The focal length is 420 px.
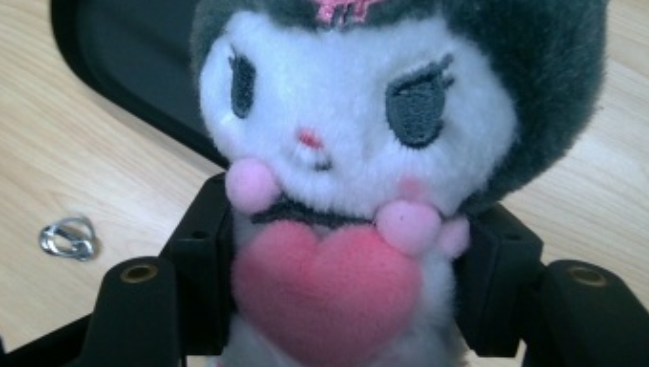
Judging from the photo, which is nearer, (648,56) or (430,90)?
(430,90)

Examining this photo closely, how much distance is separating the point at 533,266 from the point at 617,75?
0.271m

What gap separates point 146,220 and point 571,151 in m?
0.305

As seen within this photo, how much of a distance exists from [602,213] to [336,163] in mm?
275

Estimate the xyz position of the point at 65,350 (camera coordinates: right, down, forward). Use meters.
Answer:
(-0.040, 0.026, 0.062)

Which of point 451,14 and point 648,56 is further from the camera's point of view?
point 648,56

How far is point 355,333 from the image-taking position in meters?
0.073

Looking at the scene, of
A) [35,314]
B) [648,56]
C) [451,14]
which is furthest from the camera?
[35,314]

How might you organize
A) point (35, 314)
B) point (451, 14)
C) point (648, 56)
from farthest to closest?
point (35, 314) → point (648, 56) → point (451, 14)

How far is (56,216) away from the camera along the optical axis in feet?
1.042

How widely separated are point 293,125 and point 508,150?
0.036m

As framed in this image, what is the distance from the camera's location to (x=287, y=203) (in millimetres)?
79

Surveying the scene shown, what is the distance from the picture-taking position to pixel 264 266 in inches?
3.02

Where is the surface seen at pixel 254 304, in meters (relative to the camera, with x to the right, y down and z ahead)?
(-0.013, 0.023, 0.077)

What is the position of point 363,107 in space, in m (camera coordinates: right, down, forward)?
(0.006, -0.012, 0.068)

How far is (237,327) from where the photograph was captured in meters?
0.081

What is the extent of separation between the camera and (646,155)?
279 millimetres

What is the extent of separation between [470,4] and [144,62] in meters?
0.307

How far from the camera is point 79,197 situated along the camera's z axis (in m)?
0.316

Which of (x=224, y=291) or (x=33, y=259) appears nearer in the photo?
(x=224, y=291)

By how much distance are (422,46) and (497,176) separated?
1.01 inches

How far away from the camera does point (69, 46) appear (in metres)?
0.312

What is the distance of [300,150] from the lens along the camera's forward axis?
7.2 centimetres
